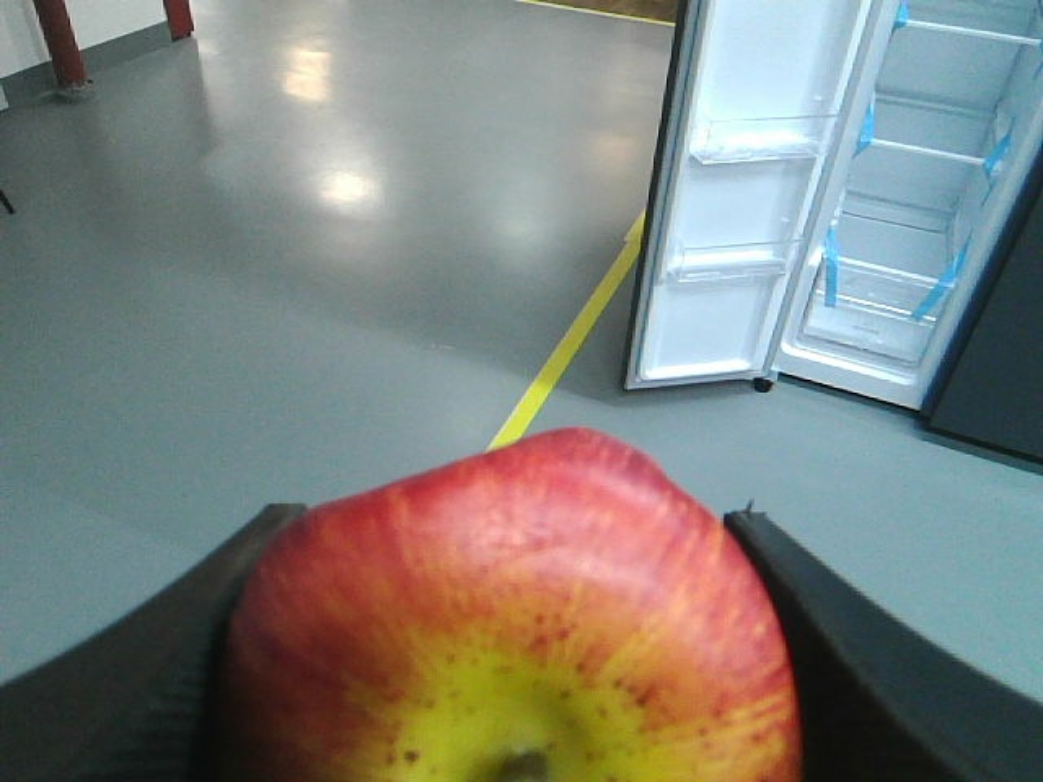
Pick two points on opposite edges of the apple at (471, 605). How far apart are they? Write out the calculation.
Physical size ≈ 6.0 cm
Edges: (237, 605), (771, 605)
Size in the image = 771 - 237 = 534 px
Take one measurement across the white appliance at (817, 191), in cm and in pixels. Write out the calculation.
Physical size ≈ 72.4 cm
Edges: (652, 180), (1011, 206)
Size in the image = sqrt((1011 - 652)^2 + (206 - 180)^2) = 360 px
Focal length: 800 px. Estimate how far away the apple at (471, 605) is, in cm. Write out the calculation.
Distance = focal length * physical size / size in the image = 800 * 6.0 / 534 = 9.0 cm
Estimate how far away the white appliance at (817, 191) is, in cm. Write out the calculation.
Distance = focal length * physical size / size in the image = 800 * 72.4 / 360 = 160.9 cm
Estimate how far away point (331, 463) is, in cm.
176.6
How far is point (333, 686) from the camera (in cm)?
8.3
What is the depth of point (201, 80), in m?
3.53
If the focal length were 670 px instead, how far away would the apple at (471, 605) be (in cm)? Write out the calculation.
Distance = focal length * physical size / size in the image = 670 * 6.0 / 534 = 7.5 cm
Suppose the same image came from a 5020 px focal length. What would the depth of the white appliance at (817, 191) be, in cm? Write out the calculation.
Distance = focal length * physical size / size in the image = 5020 * 72.4 / 360 = 1009.6 cm
